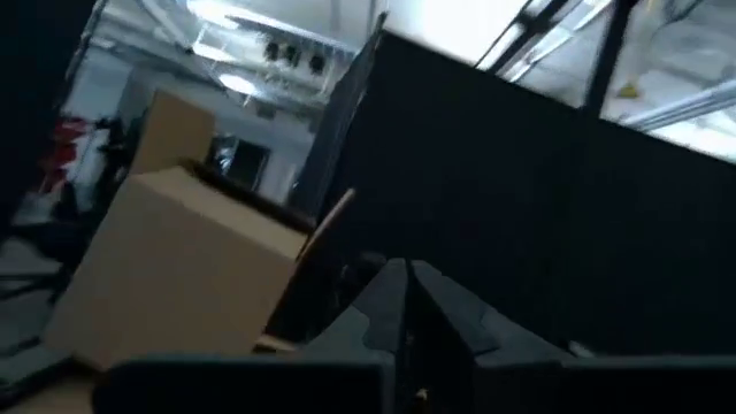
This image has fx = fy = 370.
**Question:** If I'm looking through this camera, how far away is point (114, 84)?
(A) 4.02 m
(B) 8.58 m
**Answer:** (A) 4.02 m

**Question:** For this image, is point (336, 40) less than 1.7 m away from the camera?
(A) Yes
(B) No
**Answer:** (B) No

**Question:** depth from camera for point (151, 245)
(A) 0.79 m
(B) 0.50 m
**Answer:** (B) 0.50 m

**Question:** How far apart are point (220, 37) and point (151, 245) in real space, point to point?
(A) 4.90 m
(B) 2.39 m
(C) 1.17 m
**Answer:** (A) 4.90 m

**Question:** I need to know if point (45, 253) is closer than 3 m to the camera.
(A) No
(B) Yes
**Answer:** (B) Yes

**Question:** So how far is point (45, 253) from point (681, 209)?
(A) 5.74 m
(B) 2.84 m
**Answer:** (B) 2.84 m

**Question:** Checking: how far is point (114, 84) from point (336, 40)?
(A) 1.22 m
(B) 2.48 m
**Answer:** (B) 2.48 m

